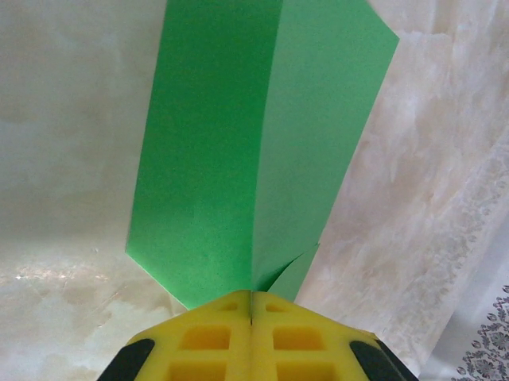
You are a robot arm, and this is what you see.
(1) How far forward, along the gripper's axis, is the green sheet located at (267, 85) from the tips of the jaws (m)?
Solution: Approx. 0.048 m.
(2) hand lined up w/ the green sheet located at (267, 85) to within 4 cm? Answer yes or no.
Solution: no
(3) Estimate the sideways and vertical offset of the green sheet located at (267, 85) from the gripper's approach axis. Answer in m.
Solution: Right by 0.005 m, then up by 0.058 m.
